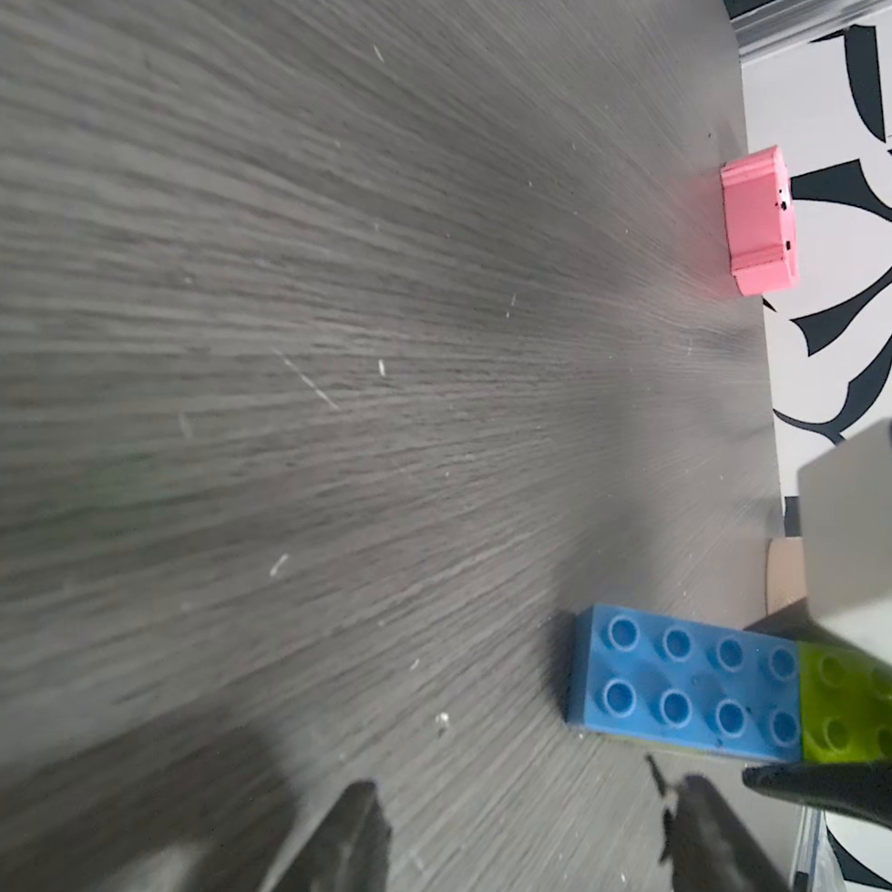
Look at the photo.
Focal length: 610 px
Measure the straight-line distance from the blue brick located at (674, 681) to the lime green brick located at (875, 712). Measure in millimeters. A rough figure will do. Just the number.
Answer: 54
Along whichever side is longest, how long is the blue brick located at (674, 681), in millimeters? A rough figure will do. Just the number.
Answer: 61
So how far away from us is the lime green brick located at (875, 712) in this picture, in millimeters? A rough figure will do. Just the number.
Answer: 161
